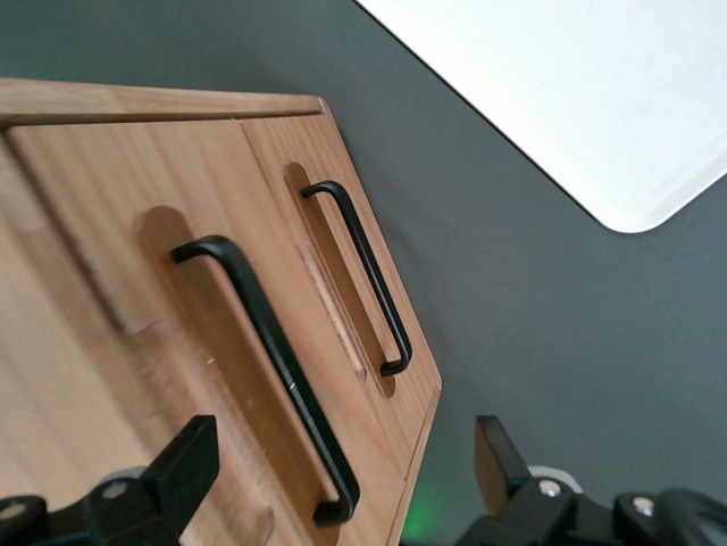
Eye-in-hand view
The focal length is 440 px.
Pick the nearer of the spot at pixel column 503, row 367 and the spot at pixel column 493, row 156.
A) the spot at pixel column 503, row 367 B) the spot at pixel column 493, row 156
B)
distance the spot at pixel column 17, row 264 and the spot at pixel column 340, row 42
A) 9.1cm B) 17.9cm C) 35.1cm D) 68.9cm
C)
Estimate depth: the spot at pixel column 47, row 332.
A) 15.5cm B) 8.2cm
A)
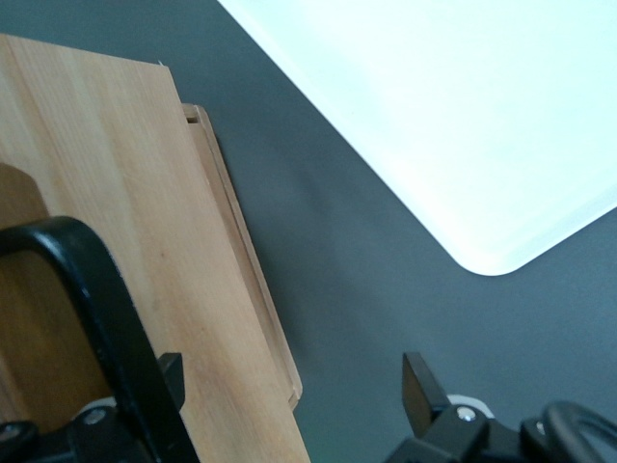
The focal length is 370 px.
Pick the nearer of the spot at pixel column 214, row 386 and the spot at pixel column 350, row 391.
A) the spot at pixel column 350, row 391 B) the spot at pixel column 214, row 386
B)
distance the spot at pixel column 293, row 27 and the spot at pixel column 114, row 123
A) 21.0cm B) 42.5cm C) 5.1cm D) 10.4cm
A)
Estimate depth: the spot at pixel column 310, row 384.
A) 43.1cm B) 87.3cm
A)
